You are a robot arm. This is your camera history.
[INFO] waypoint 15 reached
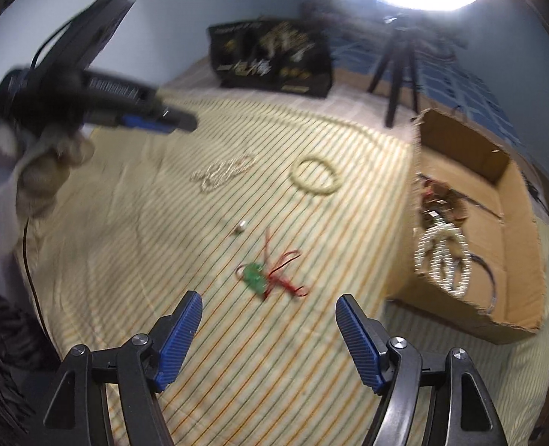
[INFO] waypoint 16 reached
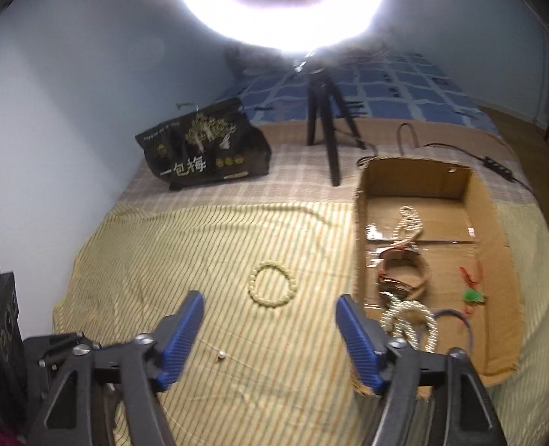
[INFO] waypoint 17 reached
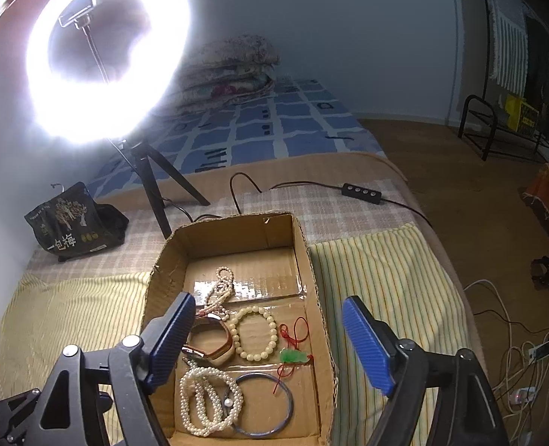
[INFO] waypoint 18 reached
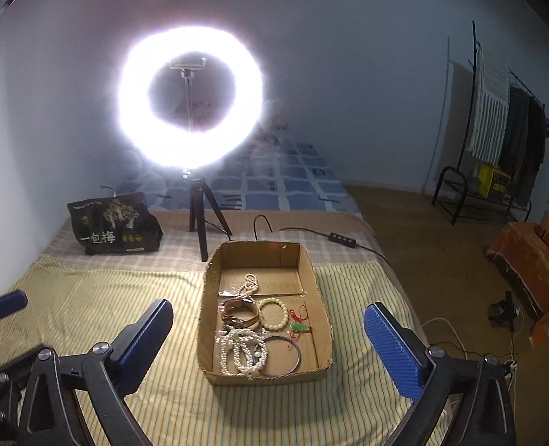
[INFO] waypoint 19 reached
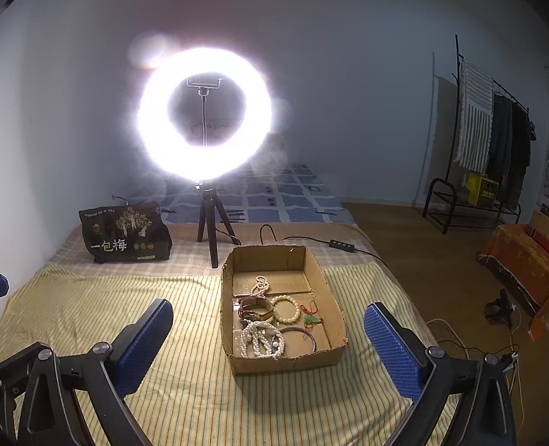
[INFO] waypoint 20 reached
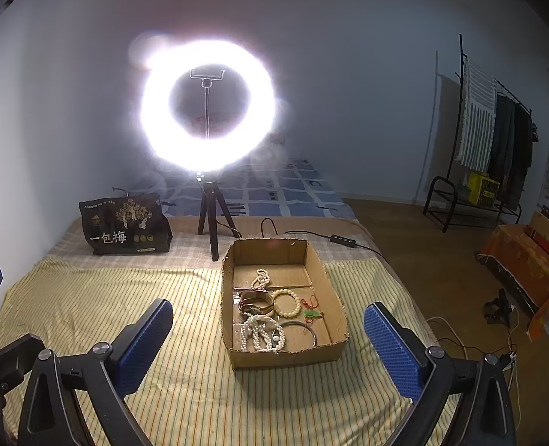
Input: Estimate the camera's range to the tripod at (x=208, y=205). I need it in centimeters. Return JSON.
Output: {"estimate_cm": 50.8}
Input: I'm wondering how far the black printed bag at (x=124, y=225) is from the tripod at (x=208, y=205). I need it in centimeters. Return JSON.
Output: {"estimate_cm": 21.9}
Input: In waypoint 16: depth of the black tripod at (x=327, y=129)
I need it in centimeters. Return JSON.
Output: {"estimate_cm": 31.8}
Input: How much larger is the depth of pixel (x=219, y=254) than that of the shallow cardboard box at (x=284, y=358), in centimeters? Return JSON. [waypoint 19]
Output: {"estimate_cm": 31.9}
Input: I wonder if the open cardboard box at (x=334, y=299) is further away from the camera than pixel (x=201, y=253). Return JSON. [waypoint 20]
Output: {"estimate": false}
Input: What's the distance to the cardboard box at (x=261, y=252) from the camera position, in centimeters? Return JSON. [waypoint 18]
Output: {"estimate_cm": 45.2}
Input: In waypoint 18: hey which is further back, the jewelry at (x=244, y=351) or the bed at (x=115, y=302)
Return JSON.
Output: {"estimate": "bed"}
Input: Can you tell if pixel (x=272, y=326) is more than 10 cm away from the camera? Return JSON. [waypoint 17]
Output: {"estimate": true}
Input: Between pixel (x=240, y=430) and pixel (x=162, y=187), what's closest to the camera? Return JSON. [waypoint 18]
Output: {"estimate": "pixel (x=240, y=430)"}
